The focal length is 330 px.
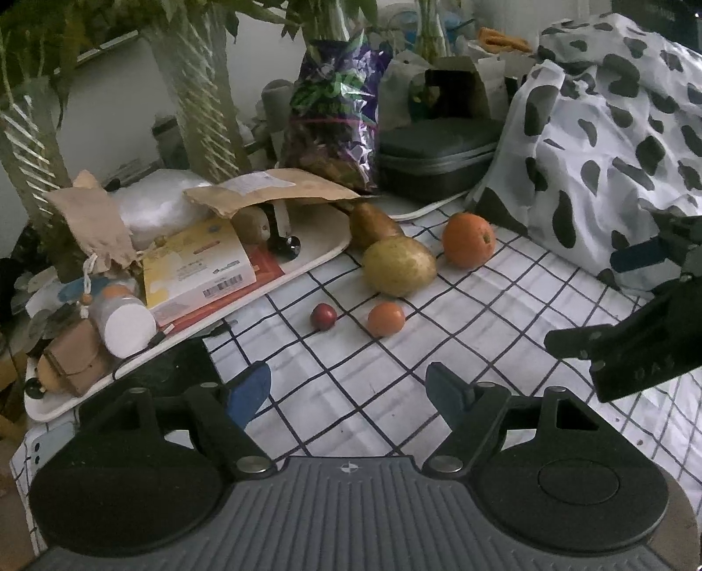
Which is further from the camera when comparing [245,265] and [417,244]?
[245,265]

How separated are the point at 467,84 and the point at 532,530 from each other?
1.853ft

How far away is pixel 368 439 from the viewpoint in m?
0.194

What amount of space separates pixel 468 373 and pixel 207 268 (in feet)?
0.799

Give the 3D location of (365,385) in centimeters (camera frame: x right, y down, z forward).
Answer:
(1.2, 6.6, 22.4)

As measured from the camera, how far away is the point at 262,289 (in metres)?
0.284

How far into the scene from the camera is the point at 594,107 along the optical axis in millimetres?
304

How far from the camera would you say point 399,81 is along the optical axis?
0.463m

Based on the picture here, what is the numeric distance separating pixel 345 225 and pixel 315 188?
5.7cm

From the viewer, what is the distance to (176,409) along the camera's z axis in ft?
0.272

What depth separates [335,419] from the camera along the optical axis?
8.14 inches

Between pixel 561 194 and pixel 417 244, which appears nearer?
pixel 417 244

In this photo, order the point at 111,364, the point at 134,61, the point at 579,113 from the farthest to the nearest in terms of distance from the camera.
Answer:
the point at 134,61 → the point at 579,113 → the point at 111,364

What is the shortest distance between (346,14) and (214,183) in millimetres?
319

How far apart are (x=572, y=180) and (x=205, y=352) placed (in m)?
0.404

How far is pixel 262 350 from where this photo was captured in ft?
0.837

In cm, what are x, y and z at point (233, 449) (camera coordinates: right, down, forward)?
(-2.6, 3.6, 6.5)

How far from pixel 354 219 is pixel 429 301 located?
110 millimetres

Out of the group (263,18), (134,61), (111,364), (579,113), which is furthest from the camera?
(134,61)

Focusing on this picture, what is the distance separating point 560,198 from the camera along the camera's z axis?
29.1 cm

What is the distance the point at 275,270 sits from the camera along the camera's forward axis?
0.318 metres

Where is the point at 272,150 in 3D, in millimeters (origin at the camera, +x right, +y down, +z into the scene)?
(-169, -318, 676)
